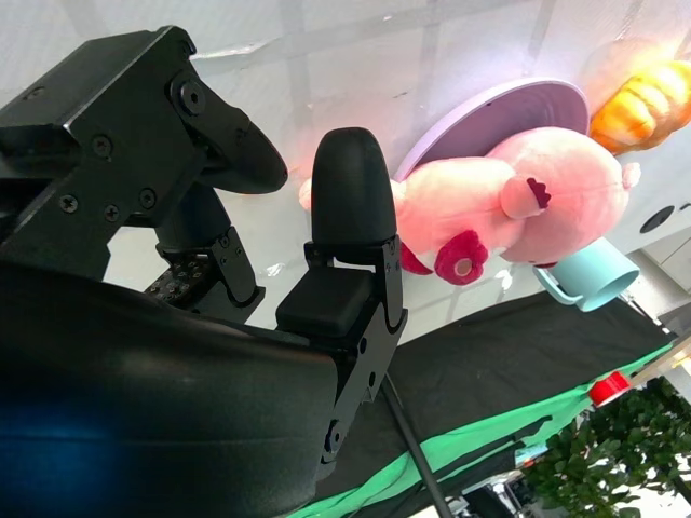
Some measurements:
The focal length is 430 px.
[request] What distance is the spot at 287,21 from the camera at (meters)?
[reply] Approximately 0.218 meters.
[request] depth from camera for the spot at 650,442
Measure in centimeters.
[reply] The spot at 650,442 sits about 313.2 centimeters away.
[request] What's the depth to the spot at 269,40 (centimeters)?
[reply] 22.1 centimeters or so.
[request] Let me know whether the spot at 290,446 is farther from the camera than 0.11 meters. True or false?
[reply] False.
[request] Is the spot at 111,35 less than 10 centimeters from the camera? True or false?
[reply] False.
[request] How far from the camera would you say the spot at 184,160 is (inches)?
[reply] 3.4 inches from the camera.
